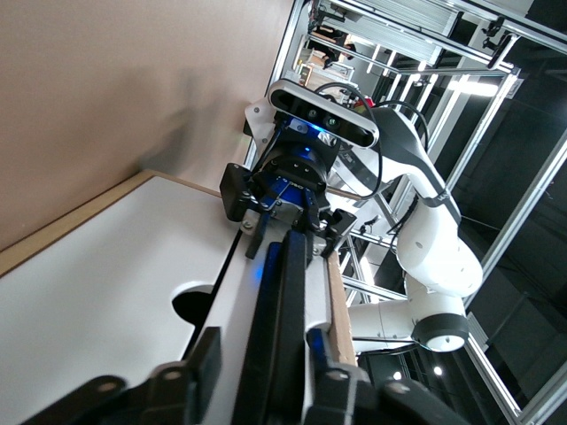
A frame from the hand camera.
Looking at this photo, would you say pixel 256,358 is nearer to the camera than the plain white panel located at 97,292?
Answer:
yes
